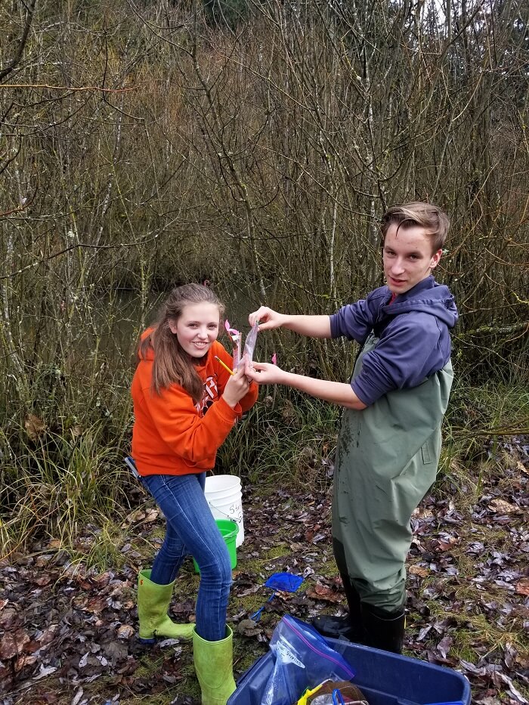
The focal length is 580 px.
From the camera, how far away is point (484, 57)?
482cm

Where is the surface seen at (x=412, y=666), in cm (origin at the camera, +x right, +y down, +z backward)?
(54, 114, -210)

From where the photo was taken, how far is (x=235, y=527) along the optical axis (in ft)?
11.7

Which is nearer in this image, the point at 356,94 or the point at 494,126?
the point at 356,94

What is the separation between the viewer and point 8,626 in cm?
308

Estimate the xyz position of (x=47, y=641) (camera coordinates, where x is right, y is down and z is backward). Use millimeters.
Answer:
(-1119, 1492, -2982)

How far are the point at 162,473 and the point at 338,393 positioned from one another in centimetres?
84

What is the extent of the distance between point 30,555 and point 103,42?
417 centimetres

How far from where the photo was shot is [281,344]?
5.28 m

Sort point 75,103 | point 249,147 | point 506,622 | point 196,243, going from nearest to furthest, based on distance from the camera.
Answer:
point 506,622
point 75,103
point 249,147
point 196,243

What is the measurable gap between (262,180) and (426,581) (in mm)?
3726

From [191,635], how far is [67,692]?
24.4 inches

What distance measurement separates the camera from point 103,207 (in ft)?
15.9

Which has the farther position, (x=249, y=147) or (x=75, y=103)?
(x=249, y=147)

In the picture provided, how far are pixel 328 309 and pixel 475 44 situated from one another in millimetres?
2627

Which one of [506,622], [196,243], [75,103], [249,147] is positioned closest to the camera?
[506,622]

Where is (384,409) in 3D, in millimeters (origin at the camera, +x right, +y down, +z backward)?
(464, 220, -2234)

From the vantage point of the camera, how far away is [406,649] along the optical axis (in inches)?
112

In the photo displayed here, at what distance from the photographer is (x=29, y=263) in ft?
14.9

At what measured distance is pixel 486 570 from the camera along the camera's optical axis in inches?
137

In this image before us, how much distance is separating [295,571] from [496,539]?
4.51 ft

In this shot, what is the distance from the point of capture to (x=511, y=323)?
19.9ft

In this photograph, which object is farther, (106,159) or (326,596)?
(106,159)
